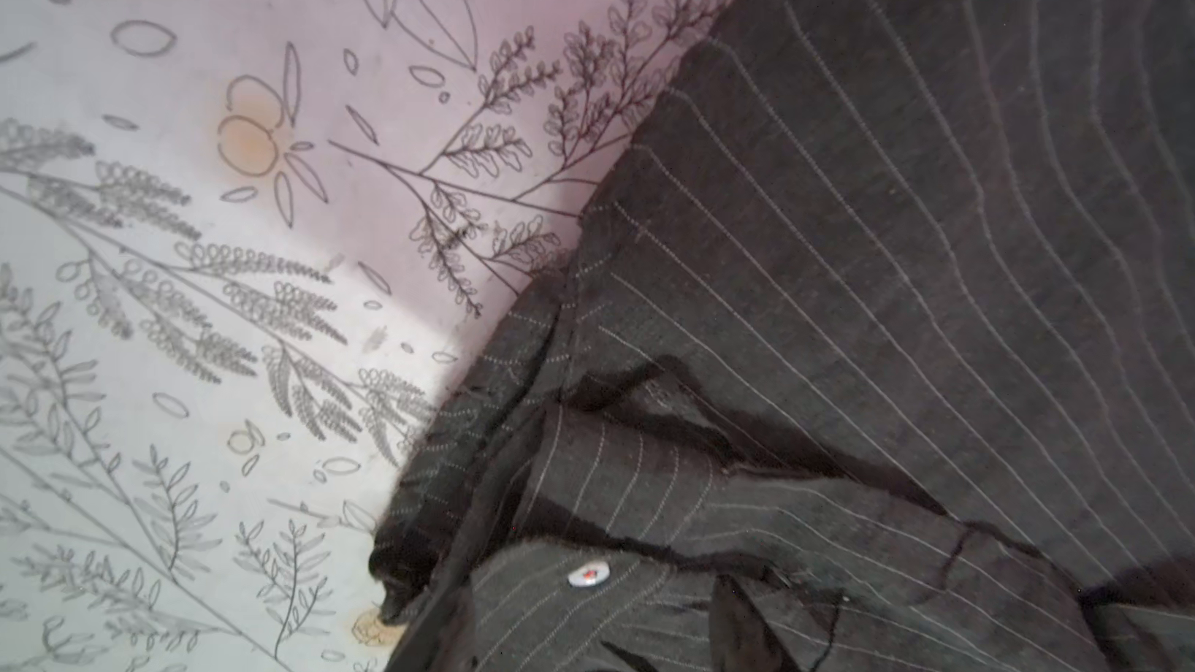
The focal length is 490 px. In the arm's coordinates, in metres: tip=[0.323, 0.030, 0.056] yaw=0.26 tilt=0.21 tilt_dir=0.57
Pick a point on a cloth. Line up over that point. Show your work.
Cloth: pixel (909, 361)
Spot straight below the gripper: (567, 495)
Error right in the picture: about 0.099 m
Error up in the picture: about 0.021 m
Picture right, in the arm's axes = (cos(yaw), sin(yaw)) = (cos(0.26), sin(0.26)) = (0.966, 0.257)
Picture up, in the arm's axes = (-sin(yaw), cos(yaw)) = (-0.257, 0.966)
Move = error right * picture right + error up * picture up = 0.099 * (0.966, 0.257) + 0.021 * (-0.257, 0.966) = (0.090, 0.046) m
Goal = tip + move = (0.323, 0.030) + (0.090, 0.046) = (0.413, 0.076) m
Length of the move = sqrt(0.090^2 + 0.046^2) = 0.101 m
Lined up before the move (within 0.02 m)? 0.101 >= 0.02, so no
